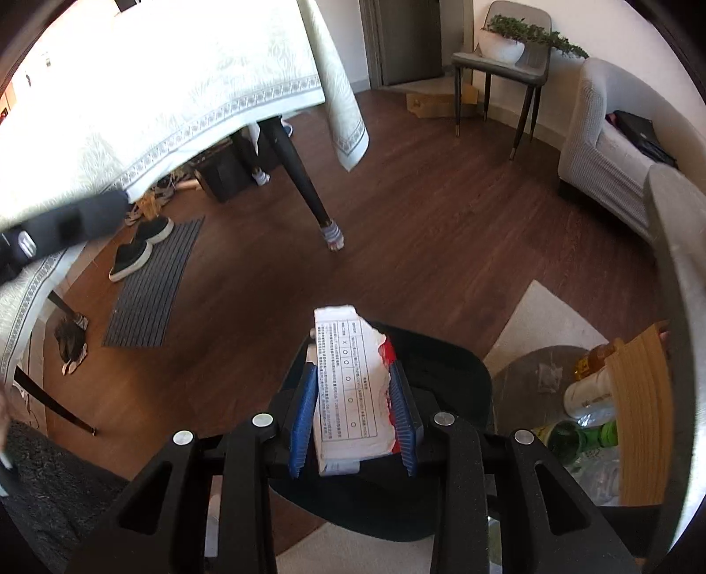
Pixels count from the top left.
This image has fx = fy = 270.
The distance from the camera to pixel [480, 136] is 108.2 cm.
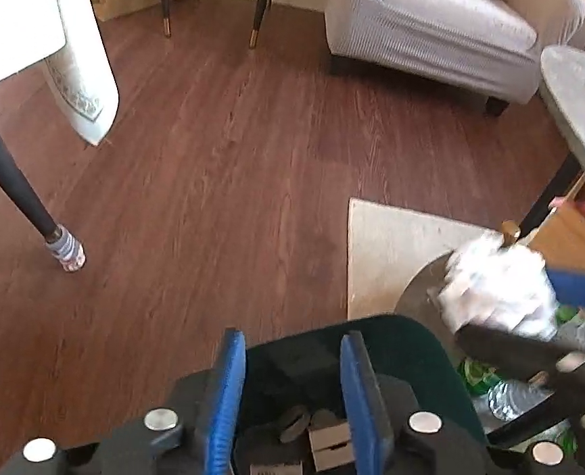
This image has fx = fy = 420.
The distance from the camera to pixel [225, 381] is 9.2 cm.
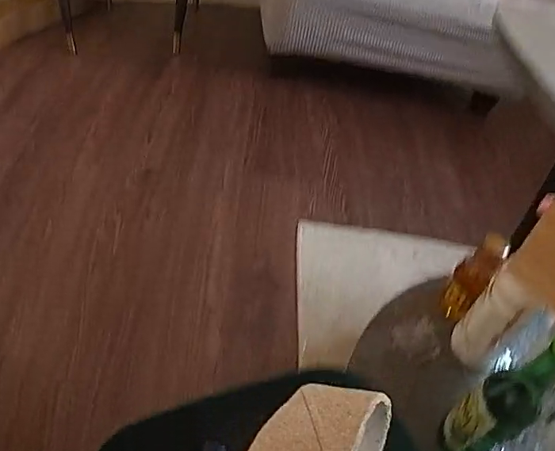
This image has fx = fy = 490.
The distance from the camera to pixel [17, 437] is 51.9 cm.
